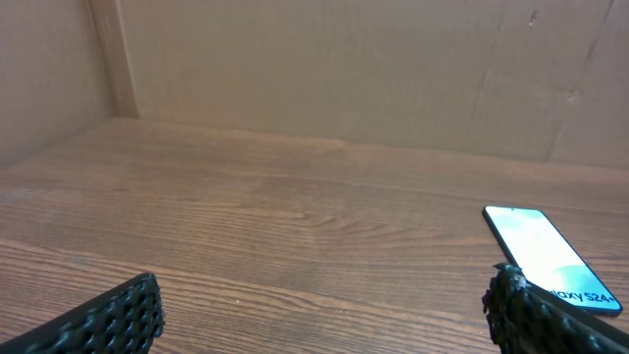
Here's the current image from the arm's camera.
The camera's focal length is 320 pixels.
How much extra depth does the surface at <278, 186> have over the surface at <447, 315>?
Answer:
181 millimetres
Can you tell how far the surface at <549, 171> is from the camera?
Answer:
527 millimetres
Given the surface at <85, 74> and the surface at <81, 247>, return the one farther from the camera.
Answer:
the surface at <85, 74>
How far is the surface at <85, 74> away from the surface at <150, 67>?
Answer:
129 millimetres
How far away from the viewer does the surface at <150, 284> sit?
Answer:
78 millimetres
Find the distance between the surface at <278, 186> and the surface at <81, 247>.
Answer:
242 millimetres
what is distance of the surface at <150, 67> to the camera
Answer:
610 millimetres
